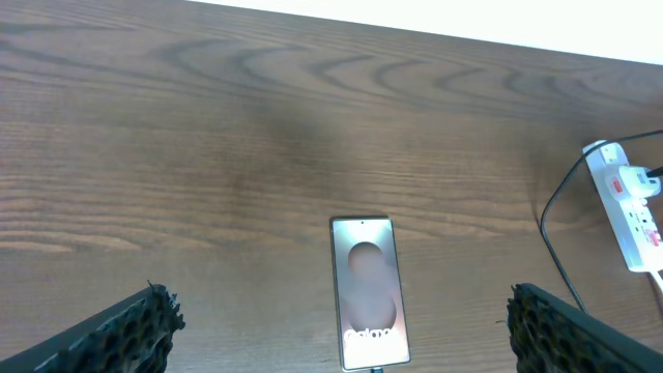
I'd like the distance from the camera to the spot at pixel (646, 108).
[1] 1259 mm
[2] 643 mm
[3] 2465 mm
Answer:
2
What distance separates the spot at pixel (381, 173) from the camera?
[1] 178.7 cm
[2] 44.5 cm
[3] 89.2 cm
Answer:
2
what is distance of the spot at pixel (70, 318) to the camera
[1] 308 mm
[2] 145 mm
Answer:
1
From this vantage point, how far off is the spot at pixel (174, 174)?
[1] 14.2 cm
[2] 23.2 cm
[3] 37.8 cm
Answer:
3
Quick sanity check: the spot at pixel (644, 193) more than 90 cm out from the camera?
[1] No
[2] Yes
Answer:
1
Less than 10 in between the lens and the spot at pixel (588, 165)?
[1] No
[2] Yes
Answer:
1
